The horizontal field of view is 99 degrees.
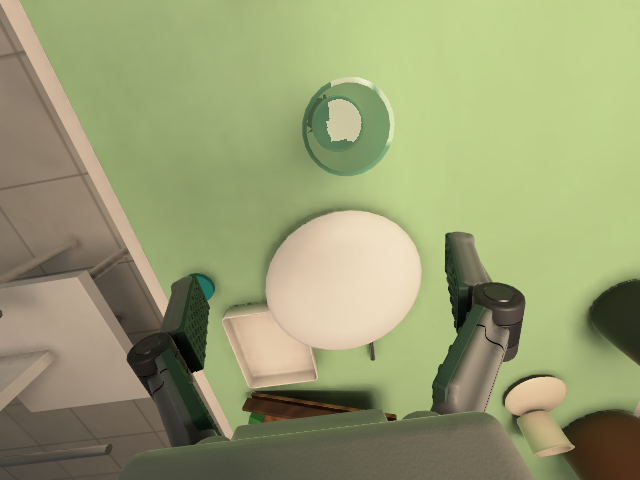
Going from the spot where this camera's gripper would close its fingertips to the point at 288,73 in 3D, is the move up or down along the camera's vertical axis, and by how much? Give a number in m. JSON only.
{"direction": "up", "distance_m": 0.229}

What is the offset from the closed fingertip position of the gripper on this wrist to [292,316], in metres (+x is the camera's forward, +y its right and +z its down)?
(0.286, -0.045, 0.105)

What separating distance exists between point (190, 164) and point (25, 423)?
2.60 metres

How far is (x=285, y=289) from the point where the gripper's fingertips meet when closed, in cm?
27.8

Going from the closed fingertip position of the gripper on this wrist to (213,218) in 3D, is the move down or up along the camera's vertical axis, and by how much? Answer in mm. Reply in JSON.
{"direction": "up", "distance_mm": 52}

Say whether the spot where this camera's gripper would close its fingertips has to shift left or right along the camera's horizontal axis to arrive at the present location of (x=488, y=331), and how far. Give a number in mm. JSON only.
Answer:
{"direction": "right", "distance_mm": 55}

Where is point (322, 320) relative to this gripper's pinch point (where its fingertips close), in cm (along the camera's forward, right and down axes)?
(29.5, 0.4, 11.4)

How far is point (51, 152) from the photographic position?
1.09 m

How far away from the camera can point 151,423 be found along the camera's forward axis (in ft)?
5.96

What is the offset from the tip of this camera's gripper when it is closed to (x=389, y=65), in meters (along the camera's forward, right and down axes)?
(0.187, 0.087, -0.238)

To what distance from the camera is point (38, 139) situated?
107.3 cm

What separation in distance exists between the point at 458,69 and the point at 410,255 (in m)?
0.26

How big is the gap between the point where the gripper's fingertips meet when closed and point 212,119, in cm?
31.3

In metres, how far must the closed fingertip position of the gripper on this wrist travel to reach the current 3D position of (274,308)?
0.30

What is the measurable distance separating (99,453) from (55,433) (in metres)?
1.63

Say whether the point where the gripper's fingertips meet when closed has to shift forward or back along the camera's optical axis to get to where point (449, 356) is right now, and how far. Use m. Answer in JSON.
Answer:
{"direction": "back", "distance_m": 0.078}

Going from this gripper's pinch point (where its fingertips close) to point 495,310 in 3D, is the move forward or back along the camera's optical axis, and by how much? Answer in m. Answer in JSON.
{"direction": "back", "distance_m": 0.065}

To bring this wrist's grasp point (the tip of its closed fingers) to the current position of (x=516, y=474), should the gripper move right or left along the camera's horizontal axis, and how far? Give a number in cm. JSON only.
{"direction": "right", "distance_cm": 3.1}

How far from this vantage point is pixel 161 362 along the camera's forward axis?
99 mm

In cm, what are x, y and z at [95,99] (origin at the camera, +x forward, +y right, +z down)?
(35.6, -29.2, -18.3)
